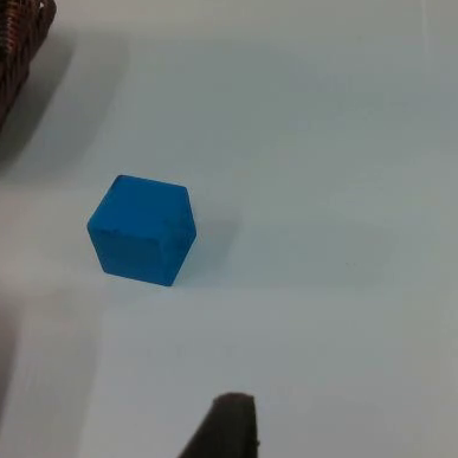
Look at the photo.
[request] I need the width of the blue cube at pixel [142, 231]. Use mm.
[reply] 72 mm
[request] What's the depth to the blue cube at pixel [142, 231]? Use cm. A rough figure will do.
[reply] 45 cm
